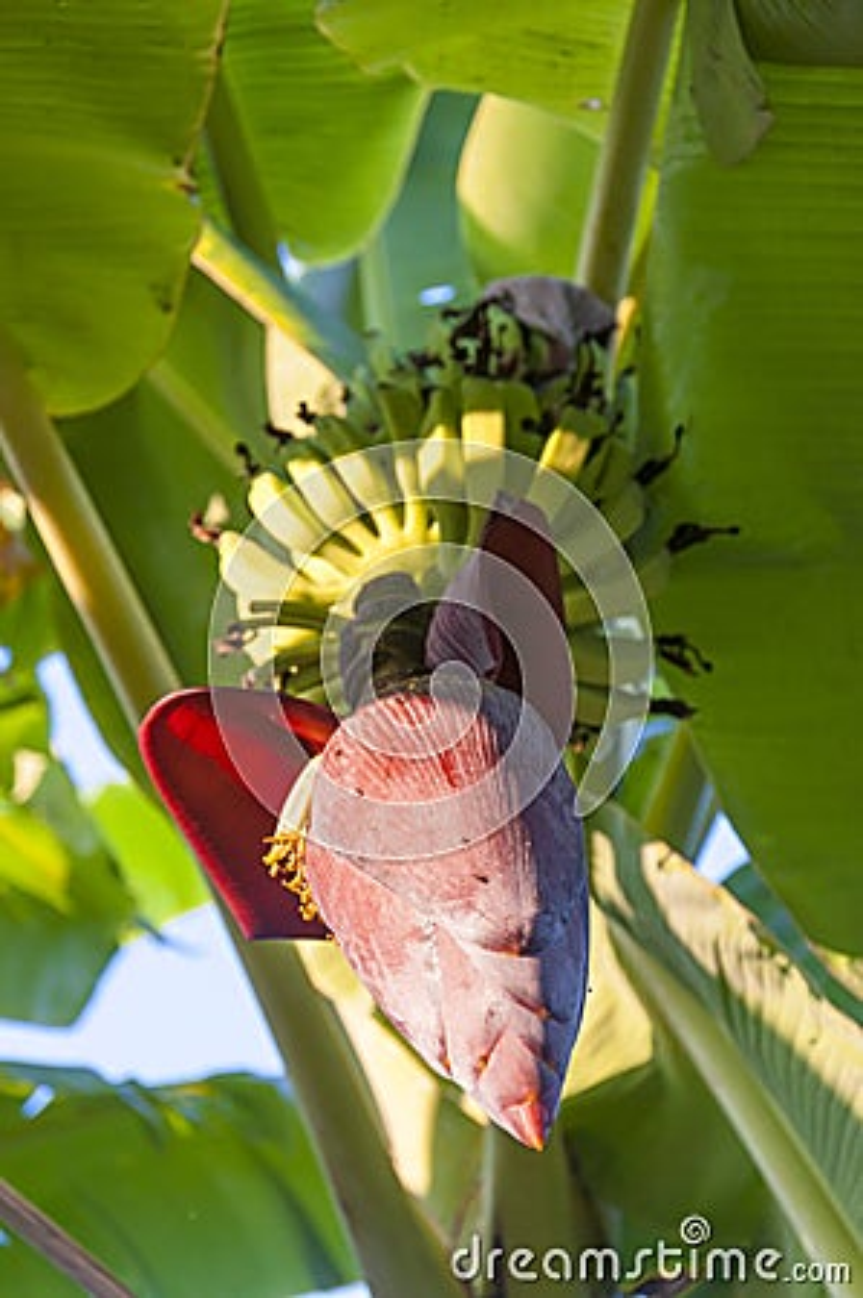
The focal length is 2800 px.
Prompt: Which is the far one, the withered petal or the bunch of green bananas?
Response: The bunch of green bananas.

Prompt: the pink banana bract at (419, 832) further from lens than the spot at (209, 315)
Response: No.

Prompt: depth of the spot at (278, 70)
Round it.
Response: ~210 cm.

Prompt: Given the spot at (518, 76) and the spot at (824, 289), return the one farther from the camera.
Response: The spot at (518, 76).

